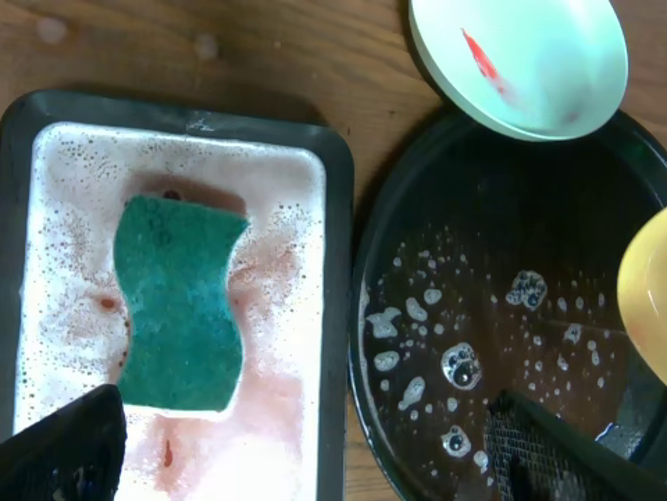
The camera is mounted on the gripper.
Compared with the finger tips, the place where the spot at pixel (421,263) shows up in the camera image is higher.
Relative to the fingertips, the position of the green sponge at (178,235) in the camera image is higher.
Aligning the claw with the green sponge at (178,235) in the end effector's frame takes 7.0 centimetres left and 3.0 centimetres down.
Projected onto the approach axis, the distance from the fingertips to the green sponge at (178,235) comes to 15.7 centimetres.
